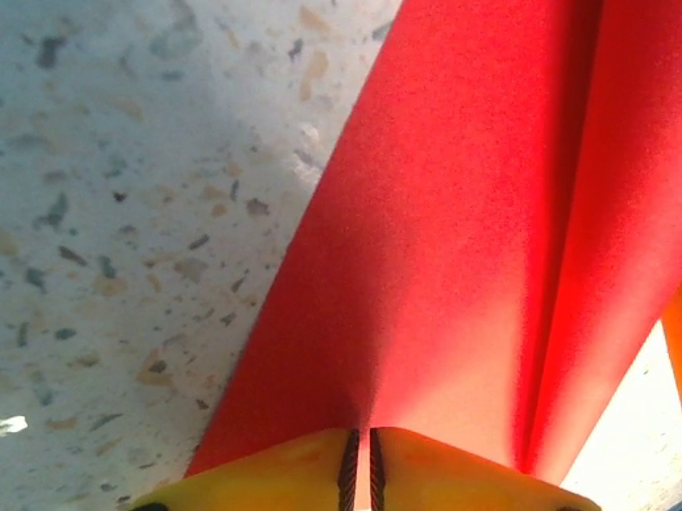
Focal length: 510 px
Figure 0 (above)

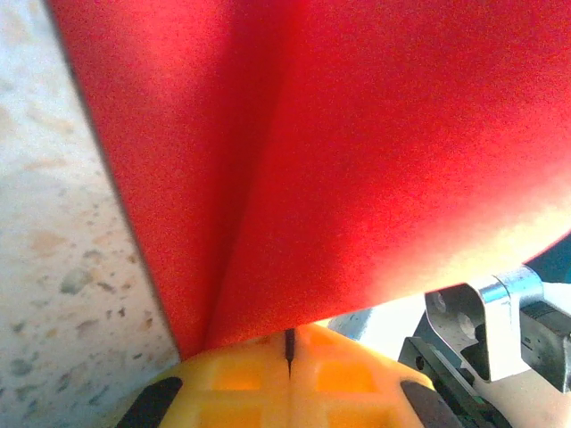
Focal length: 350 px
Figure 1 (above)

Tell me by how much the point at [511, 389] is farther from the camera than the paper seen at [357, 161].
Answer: 3.0 inches farther.
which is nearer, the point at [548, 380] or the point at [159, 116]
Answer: the point at [159, 116]
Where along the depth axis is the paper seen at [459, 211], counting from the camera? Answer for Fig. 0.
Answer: Maybe 2.8 inches.
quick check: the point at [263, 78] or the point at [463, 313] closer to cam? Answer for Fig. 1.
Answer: The point at [263, 78], by the look of it.
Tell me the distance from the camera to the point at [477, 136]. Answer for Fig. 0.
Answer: That's 2.6 inches.
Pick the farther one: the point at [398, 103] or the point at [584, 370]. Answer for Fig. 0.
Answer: The point at [584, 370] is more distant.
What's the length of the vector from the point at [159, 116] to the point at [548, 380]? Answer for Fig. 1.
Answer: About 5.5 inches, straight-line.
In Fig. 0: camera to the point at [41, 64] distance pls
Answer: 1.6 inches, roughly.
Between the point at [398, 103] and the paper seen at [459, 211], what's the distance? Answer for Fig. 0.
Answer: Estimated: 0.8 inches.
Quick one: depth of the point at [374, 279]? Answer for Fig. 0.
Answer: Depth: 2.8 inches.
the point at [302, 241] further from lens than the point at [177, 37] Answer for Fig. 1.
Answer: yes
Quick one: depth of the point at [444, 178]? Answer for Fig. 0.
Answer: Looks like 2.6 inches.
